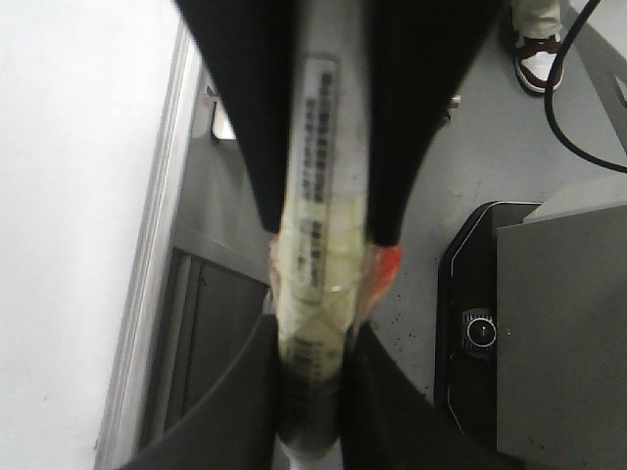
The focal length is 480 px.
camera depth of point (543, 374) ... 66.7 cm
which nearer point (373, 273) or point (404, 269) ... Point (373, 273)
point (457, 409) distance from viewpoint ... 88.0 cm
point-to-point distance the marker at (318, 245)–point (606, 301) ... 57.9 cm
point (404, 269)–point (383, 309) distance ... 10.3 cm
the marker at (318, 245) depth ... 8.0 cm
point (606, 301) vs point (530, 442) farther ... Point (530, 442)
camera depth of point (383, 309) ... 108.7 cm
